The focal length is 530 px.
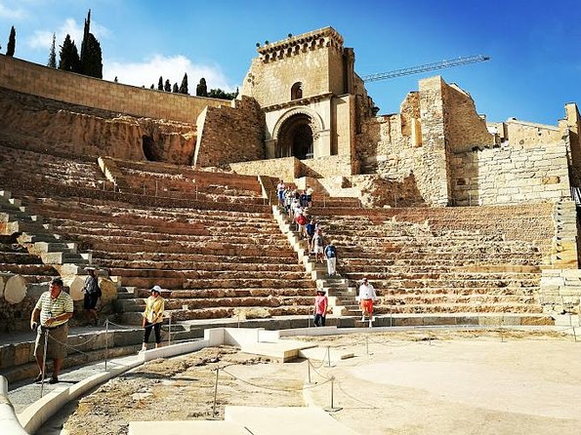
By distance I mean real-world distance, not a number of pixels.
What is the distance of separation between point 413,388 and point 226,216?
479 inches

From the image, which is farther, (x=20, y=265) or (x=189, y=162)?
(x=189, y=162)

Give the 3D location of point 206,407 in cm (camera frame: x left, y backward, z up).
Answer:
(78, -489, -175)

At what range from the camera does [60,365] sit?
5.91 m

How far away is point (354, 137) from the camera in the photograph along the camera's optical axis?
2863cm

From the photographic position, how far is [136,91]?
2910 centimetres

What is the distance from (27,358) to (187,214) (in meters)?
10.3

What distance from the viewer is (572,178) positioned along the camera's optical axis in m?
23.5

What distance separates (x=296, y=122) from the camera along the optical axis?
31.1 meters

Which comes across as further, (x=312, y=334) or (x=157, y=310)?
(x=312, y=334)

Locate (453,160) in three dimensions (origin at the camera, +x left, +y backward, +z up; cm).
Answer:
(-773, -2535, 271)

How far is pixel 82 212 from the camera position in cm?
1413

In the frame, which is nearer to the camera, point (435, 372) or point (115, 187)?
point (435, 372)

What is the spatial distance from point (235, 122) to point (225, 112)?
85 cm

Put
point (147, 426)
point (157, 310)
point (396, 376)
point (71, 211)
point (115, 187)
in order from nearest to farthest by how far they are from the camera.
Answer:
point (147, 426)
point (396, 376)
point (157, 310)
point (71, 211)
point (115, 187)

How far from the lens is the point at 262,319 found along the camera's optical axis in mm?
10968

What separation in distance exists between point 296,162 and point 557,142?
1203cm

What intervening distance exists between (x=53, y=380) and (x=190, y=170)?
16.9 m

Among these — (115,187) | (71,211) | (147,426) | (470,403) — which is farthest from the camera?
(115,187)

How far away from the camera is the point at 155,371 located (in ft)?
22.1

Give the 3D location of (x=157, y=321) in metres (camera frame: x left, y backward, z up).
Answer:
(1.99, -7.92, -1.56)

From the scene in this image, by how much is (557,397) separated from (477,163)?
2076 cm

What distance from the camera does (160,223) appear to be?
586 inches
